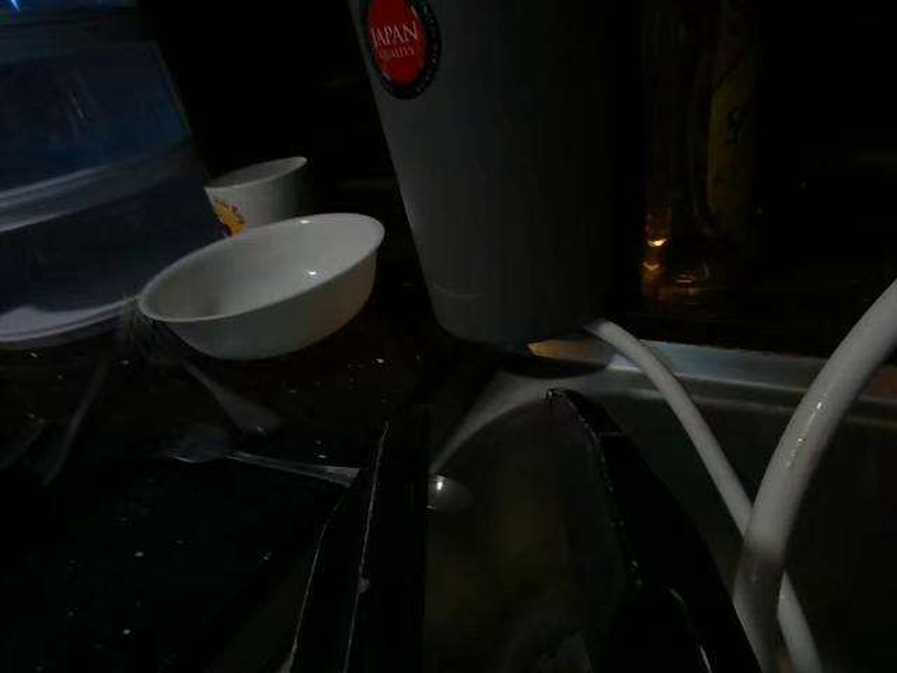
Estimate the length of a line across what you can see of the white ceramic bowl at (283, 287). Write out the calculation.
True span: about 12.9 cm
Endpoints: (157, 322), (376, 262)
Span in pixels = sqrt((376 - 157)^2 + (322 - 262)^2) = 227 px
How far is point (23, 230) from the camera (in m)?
0.452
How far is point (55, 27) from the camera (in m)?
0.380
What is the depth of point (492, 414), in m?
0.309
